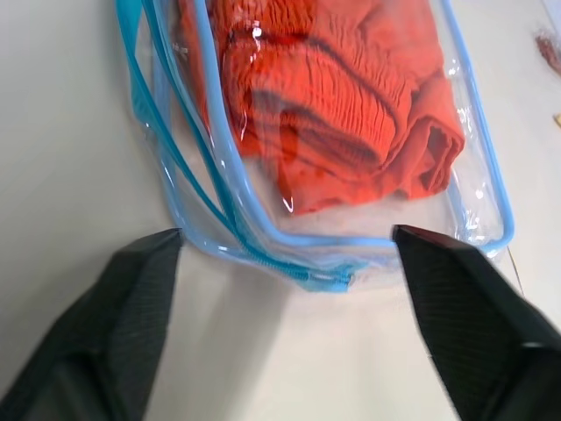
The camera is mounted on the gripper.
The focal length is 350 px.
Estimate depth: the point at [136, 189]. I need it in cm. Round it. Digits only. 14
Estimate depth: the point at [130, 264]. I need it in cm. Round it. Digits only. 7
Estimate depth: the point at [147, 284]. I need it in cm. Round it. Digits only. 7
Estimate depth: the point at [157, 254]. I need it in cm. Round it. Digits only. 8
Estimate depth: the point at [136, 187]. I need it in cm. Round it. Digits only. 14
